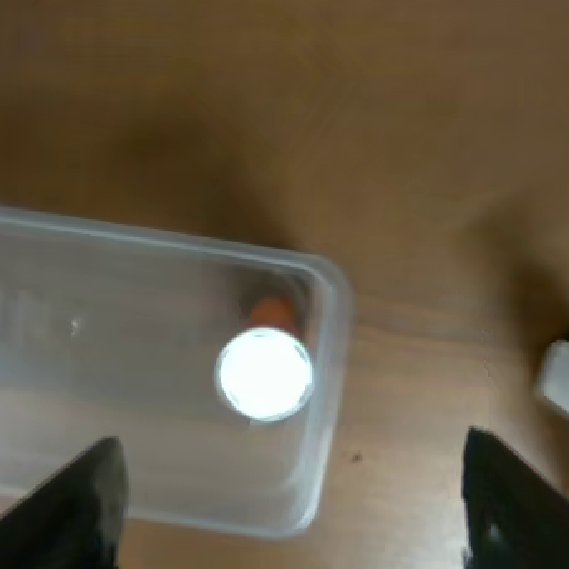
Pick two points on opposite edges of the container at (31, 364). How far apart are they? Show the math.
Real size ≈ 19.0 cm
Opposite edges: (12, 493), (55, 216)
Apparent size = √((55 − 12)² + (493 − 216)²) = 280 px
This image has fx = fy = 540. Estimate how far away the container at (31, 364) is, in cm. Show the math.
Distance from the camera = focal length × real size ÷ apparent size = 540 × 19.0 ÷ 280 = 36.6 cm
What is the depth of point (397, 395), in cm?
34.2
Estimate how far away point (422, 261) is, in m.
0.336
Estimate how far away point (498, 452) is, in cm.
8.4
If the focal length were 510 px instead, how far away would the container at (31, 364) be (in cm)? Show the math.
Distance from the camera = focal length × real size ÷ apparent size = 510 × 19.0 ÷ 280 = 34.6 cm
